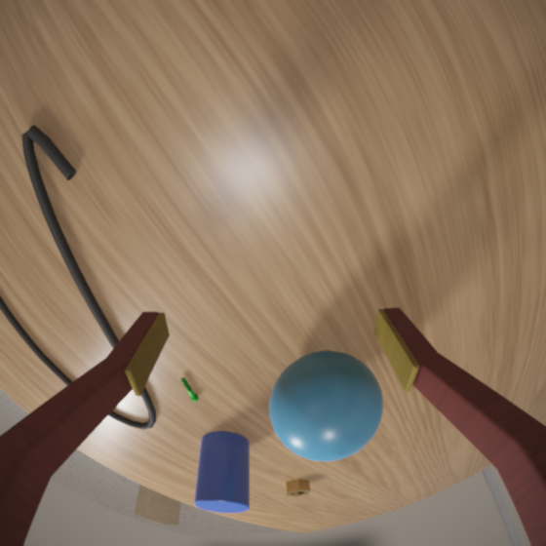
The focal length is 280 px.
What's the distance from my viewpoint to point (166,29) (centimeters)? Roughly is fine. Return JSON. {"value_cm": 7}
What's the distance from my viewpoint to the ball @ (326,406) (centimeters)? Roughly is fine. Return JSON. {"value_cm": 10}
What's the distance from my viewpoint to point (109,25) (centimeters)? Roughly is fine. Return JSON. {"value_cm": 7}
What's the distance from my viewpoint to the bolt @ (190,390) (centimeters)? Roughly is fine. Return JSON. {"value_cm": 15}
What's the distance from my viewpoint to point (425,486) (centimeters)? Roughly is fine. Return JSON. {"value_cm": 34}
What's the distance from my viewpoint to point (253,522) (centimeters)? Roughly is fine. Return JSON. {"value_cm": 37}
